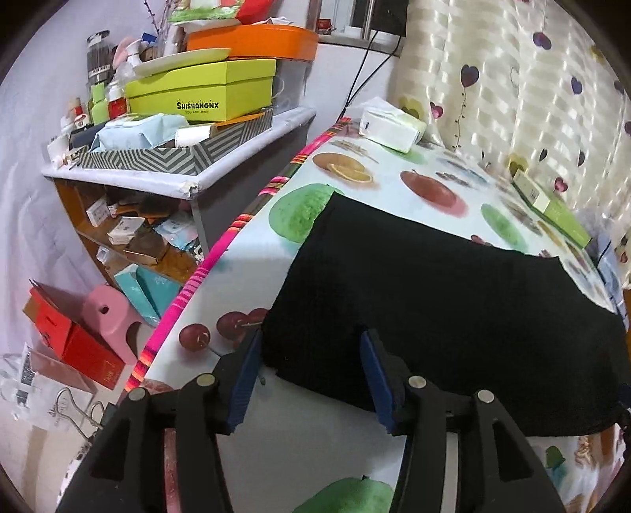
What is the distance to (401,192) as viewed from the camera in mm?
250

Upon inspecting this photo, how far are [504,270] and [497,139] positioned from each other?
1.591ft

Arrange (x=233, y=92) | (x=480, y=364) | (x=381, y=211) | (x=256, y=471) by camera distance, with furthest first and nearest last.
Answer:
(x=233, y=92)
(x=381, y=211)
(x=480, y=364)
(x=256, y=471)

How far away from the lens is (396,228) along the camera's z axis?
0.193 metres

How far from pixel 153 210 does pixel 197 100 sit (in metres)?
0.381

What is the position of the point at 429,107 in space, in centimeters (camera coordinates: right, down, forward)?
(24.2, -33.8, 37.1)

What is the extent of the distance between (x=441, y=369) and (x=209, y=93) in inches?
16.22

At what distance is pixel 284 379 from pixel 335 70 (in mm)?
662

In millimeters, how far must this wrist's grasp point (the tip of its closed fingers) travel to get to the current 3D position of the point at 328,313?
15

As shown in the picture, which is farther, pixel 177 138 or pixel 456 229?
pixel 177 138

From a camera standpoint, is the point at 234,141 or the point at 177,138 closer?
the point at 177,138

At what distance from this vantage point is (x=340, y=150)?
0.308 meters

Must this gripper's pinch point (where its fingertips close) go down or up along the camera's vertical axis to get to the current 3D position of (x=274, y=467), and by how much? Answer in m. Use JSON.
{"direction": "down", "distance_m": 0.054}

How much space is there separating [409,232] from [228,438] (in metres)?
0.194

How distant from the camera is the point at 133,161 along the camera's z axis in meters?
0.238

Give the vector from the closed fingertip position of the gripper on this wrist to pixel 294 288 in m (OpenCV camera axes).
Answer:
(-0.010, -0.025, 0.013)

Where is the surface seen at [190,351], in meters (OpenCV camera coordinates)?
(-0.065, 0.043, 0.114)

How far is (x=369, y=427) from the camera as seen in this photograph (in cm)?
10.0

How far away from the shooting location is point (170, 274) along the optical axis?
46.8 cm

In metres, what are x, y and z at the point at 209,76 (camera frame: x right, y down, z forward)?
(-0.144, -0.276, 0.237)

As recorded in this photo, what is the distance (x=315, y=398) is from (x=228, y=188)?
1.034 ft

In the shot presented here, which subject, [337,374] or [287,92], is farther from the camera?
[287,92]

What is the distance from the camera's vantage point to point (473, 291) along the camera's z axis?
6.16 inches

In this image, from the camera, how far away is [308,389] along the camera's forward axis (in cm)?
10.9

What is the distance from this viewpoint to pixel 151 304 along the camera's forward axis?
0.644m

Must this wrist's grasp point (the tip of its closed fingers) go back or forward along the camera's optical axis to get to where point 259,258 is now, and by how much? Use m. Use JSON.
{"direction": "forward", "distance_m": 0.030}

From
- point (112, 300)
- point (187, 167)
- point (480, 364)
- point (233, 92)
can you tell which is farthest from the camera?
point (112, 300)
